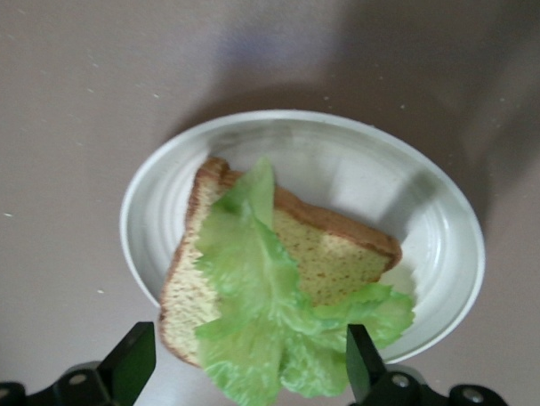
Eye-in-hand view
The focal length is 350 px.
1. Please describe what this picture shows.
A slice of bread with a green lettuce leaf on top rests on a white oval dish, with two dark gripper fingers at the lower edge of the view.
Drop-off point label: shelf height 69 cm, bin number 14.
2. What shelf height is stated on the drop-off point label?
The stated shelf height is 69 cm.
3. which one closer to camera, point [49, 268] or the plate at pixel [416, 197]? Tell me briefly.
The nearer one is the plate at pixel [416, 197].
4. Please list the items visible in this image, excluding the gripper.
Bread, lettuce, white dish
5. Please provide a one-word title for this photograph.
Sandwich
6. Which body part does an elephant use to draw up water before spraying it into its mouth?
An elephant uses its trunk to draw up water.
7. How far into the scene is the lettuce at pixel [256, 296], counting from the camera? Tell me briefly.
Close to 0.181 meters.
